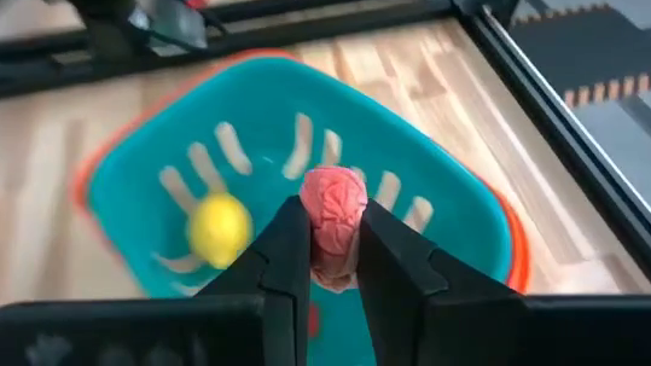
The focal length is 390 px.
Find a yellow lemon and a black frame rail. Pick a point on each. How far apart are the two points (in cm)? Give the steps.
Yellow lemon: pixel (220, 231), depth ≈ 26.6 cm
Black frame rail: pixel (7, 69), depth ≈ 38.7 cm
Offset across the image ≈ 27.4 cm
Depth offset = 38.7 - 26.6 = 12.1 cm
Distance = √(offset across the image² + depth offset²) = √(27.4² + 12.1²) = 30.0 cm
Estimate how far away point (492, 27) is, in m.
0.413
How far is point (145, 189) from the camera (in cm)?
26.3
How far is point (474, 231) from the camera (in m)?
0.215
